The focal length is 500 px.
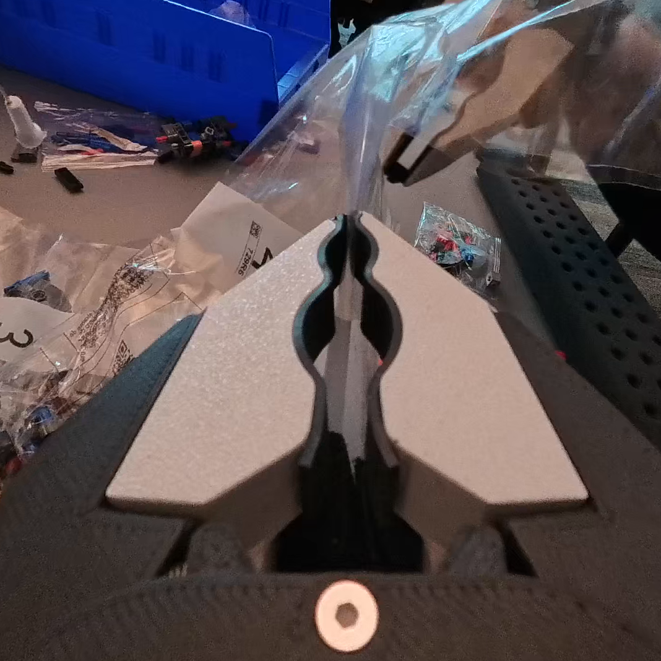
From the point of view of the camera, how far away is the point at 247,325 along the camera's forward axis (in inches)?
3.69

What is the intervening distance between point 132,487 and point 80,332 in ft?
0.695

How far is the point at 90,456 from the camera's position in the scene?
7.3 centimetres

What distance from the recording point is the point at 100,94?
1.400ft

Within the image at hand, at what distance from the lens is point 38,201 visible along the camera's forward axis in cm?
32.6

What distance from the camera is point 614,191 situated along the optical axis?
40.9cm

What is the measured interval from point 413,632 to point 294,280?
0.222 ft

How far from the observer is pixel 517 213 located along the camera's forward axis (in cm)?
42.9

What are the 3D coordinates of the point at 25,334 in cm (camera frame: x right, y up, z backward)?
(-14.2, 0.1, -24.2)

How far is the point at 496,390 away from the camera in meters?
0.080

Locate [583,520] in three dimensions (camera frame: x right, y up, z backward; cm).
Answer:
(3.2, -2.3, -6.4)

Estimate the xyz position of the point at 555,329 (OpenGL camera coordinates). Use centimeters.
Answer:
(16.3, 0.4, -35.4)

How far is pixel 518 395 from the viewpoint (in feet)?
0.258

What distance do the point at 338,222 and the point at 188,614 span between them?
0.090 metres

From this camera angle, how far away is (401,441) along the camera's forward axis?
73 mm
